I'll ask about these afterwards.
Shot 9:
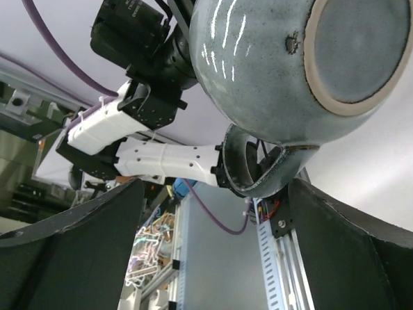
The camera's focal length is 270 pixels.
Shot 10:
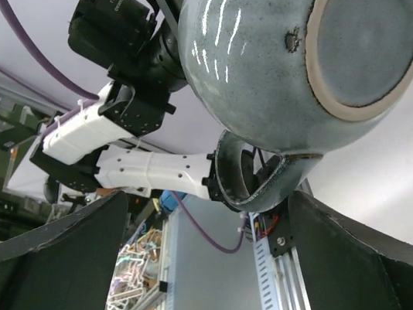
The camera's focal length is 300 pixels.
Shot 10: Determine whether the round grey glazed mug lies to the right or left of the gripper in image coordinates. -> right
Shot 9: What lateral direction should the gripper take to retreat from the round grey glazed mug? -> left
